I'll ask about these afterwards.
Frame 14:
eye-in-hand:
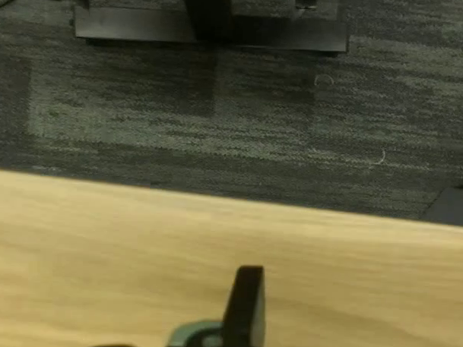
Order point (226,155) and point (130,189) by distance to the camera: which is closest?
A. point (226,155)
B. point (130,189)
B

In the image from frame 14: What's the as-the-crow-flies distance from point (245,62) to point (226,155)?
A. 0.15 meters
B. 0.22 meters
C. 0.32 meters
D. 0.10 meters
B

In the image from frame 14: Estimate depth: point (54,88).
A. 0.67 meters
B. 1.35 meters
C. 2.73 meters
B

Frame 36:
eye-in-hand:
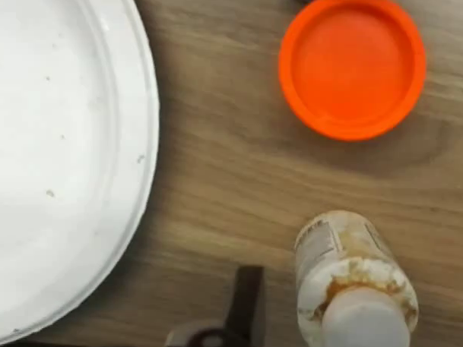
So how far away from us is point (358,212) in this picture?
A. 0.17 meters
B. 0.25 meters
B

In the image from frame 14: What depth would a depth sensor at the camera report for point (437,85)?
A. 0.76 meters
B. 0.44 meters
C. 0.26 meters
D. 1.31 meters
D

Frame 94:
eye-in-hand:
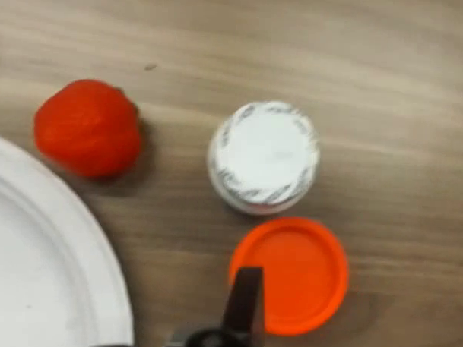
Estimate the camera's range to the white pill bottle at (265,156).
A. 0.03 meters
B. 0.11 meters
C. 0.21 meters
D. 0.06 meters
C

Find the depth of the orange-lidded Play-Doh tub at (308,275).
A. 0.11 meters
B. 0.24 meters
B

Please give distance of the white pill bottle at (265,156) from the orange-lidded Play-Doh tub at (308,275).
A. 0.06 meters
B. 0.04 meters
A

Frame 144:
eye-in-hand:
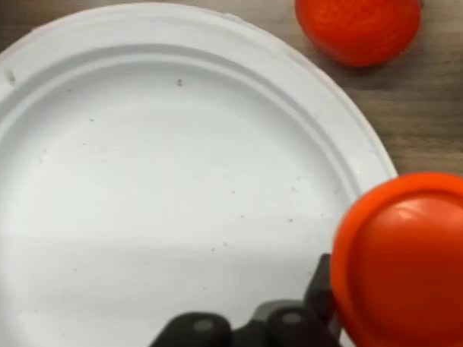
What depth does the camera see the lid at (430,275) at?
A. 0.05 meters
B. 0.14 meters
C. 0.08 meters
B

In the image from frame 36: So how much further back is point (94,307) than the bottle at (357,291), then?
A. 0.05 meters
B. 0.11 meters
B

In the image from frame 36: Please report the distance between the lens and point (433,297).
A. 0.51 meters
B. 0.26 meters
B

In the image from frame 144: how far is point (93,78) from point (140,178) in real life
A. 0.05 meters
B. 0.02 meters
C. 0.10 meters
A

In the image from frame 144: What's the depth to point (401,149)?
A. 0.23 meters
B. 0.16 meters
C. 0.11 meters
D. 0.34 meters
A

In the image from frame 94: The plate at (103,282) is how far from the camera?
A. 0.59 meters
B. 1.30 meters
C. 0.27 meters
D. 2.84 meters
C

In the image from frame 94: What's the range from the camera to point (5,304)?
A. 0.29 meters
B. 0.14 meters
A

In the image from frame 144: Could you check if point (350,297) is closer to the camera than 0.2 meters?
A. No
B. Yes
B

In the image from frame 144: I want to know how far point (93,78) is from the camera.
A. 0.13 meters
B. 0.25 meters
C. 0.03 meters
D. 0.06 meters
B

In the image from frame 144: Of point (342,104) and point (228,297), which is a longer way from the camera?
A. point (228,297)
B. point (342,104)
A

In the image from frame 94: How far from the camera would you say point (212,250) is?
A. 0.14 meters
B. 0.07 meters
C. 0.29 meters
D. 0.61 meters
C

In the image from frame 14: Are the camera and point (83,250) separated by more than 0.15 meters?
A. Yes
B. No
A

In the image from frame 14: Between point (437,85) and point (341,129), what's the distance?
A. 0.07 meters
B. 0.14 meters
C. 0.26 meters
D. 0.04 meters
C

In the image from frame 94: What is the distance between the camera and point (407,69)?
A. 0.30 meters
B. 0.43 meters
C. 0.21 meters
A

